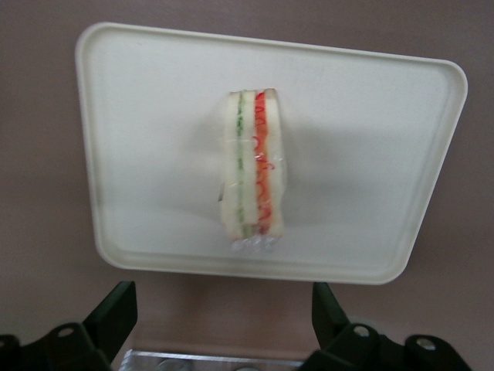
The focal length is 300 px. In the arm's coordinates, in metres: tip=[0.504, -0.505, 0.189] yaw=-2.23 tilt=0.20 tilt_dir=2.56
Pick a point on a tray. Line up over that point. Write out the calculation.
Tray: at (147, 116)
Where the gripper would land: (232, 205)
Gap right in the image ~ -0.087 m
Gap up in the image ~ 0.069 m
Image right, in the arm's axes = (cos(yaw), sin(yaw)) = (cos(-2.23), sin(-2.23)) = (-0.612, -0.790)
Image up, in the arm's axes = (-sin(yaw), cos(yaw)) = (0.790, -0.612)
Move = gap right * image right + gap up * image up = -0.087 * (-0.612, -0.790) + 0.069 * (0.790, -0.612) = (0.108, 0.027) m
Target = tip + move = (0.504, -0.505) + (0.108, 0.027) = (0.612, -0.478) m
Distance to move = sqrt(0.108**2 + 0.027**2) = 0.111 m
Lined up to begin with (within 0.02 m)? 0.111 >= 0.02, so no
